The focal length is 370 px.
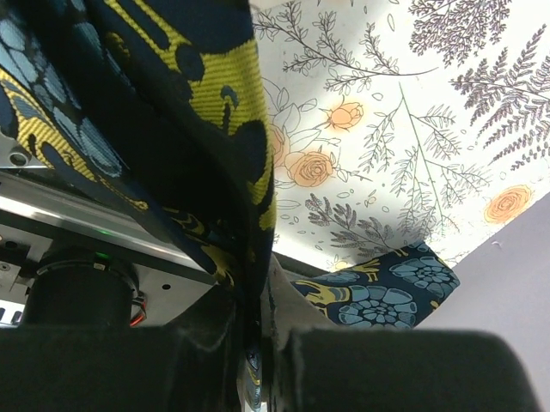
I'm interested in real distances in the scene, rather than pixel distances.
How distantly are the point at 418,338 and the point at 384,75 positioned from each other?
0.651 feet

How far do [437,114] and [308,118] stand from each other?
3.25 inches

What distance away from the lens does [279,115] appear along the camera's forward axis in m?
0.208

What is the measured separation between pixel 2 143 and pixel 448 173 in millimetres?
271

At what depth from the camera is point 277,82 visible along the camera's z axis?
0.642ft

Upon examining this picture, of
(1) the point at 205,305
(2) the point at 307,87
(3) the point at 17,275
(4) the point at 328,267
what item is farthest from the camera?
(4) the point at 328,267

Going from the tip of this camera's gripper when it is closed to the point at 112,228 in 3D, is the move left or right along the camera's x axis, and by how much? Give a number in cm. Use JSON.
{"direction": "left", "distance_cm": 9.7}

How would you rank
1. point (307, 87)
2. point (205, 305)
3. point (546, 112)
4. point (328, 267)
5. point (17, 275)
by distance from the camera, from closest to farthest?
point (205, 305) < point (307, 87) < point (17, 275) < point (546, 112) < point (328, 267)

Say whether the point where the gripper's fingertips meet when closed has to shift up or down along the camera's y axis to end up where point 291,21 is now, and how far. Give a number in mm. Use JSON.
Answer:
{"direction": "up", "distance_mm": 108}

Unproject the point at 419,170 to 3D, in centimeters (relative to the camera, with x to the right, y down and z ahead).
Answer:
(9.8, -2.4, 25.9)

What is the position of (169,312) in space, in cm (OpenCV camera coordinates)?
(-8.2, 8.2, 28.3)

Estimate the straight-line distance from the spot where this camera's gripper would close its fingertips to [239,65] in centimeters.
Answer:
9.5

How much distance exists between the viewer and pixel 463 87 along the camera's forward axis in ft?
0.734

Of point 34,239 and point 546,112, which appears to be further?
point 546,112

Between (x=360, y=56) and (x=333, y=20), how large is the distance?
2.5cm

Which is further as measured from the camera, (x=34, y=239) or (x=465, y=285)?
(x=465, y=285)

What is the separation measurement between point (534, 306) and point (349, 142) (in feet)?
0.730

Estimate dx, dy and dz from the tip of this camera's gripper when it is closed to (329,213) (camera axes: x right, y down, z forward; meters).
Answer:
(0.047, -0.015, 0.118)

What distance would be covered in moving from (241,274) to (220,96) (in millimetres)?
54

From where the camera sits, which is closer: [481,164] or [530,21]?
[530,21]

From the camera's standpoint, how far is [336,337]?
0.109 feet

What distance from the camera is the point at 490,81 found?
225 mm

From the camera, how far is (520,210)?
1.026 ft

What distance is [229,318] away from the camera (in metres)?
0.078

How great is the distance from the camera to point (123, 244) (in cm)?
24.2

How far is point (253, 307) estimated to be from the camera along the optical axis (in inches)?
3.46

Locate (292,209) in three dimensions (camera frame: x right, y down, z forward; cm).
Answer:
(1.2, 0.3, 25.7)
